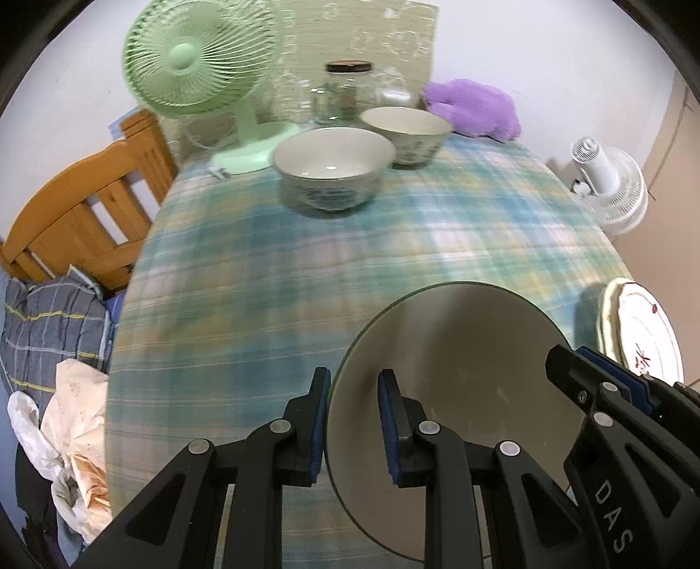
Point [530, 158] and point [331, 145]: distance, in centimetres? ~42.4cm
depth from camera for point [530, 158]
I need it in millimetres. ~400mm
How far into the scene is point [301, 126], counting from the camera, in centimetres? ~42.9cm
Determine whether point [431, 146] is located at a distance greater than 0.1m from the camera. yes
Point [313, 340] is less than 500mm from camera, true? yes
